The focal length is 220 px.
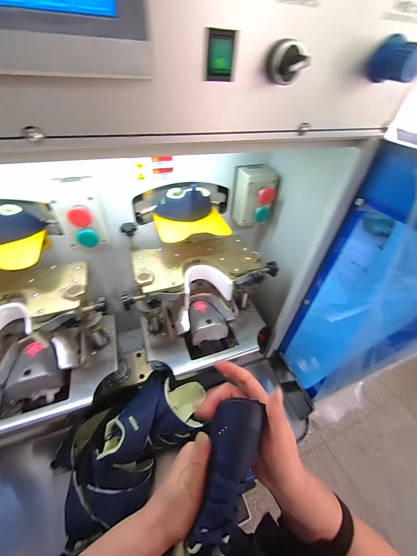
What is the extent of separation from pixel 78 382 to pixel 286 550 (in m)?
0.441

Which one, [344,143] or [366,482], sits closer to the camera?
[344,143]

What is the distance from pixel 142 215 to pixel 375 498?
165.9cm

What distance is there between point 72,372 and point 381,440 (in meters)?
1.675

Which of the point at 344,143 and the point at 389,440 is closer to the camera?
the point at 344,143

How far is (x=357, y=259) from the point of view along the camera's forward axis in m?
0.383

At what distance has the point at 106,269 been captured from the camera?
1.990 feet

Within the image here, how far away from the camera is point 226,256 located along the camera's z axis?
532 mm

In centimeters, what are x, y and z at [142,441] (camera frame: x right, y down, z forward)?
(-13.1, 32.6, 44.8)

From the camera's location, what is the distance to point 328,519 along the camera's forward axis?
25.6 cm

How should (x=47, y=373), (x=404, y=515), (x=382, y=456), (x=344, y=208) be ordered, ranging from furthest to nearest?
1. (x=382, y=456)
2. (x=404, y=515)
3. (x=47, y=373)
4. (x=344, y=208)

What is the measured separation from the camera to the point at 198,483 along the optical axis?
24.4 centimetres

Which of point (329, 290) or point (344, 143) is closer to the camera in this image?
point (344, 143)

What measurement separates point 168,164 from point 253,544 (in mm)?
634

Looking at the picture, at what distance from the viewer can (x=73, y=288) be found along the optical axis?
426 mm

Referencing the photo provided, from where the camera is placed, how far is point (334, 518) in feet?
0.851

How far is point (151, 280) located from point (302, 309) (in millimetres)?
364

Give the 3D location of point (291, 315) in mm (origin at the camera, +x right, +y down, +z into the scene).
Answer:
(213, 97, 580)

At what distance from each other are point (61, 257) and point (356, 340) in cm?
64.3

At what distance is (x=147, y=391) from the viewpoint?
1.716 feet

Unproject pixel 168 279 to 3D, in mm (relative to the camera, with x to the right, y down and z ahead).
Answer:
(-84, 2, 468)

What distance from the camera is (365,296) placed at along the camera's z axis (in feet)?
1.250

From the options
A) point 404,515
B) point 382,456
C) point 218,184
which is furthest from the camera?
point 382,456
